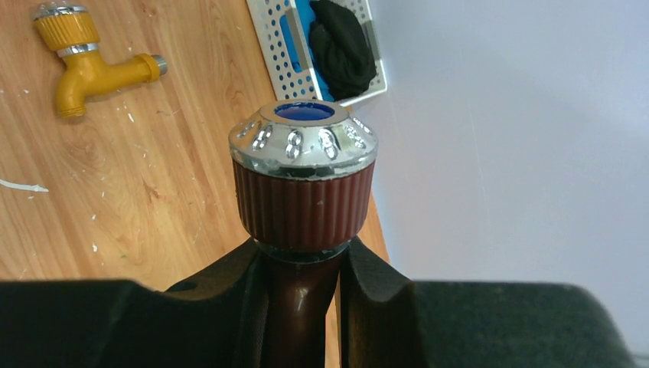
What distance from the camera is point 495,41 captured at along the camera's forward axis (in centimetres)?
58.4

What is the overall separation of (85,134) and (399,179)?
607 mm

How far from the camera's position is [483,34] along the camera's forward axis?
0.589 m

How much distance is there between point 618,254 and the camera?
0.593 meters

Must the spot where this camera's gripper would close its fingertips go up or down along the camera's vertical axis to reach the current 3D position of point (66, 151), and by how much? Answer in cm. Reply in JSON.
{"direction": "up", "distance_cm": 4.5}

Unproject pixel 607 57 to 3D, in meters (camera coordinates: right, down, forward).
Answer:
(0.455, -0.197, 0.519)

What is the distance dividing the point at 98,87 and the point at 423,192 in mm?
627

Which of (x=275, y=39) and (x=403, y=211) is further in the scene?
(x=403, y=211)

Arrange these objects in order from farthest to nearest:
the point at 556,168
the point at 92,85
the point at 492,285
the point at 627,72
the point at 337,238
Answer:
the point at 556,168 → the point at 627,72 → the point at 92,85 → the point at 337,238 → the point at 492,285

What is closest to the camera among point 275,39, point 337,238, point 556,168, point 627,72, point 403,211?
point 337,238

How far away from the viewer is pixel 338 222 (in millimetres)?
84

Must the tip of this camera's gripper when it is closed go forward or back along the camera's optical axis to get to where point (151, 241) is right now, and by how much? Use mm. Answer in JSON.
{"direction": "forward", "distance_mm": 174}

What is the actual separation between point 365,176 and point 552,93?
643mm

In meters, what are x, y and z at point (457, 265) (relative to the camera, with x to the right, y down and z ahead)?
(0.310, 0.191, 0.749)

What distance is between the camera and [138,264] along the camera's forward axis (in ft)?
1.014

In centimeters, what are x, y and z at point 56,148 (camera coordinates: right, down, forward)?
(-21.6, -2.7, 26.5)

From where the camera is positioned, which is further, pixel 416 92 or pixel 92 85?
pixel 416 92

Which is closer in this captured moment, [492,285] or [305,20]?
[492,285]

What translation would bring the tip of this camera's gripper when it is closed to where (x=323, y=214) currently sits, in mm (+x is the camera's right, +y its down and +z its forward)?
(6, -12, -69)

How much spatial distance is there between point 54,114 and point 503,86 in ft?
2.153

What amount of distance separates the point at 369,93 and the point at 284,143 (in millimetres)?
602

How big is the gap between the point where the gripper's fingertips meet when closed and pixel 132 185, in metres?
0.241

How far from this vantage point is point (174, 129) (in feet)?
1.172

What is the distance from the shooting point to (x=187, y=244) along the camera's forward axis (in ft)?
1.164

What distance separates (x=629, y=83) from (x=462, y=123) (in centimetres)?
25.0

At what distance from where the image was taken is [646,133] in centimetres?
52.5

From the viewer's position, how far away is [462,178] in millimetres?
684
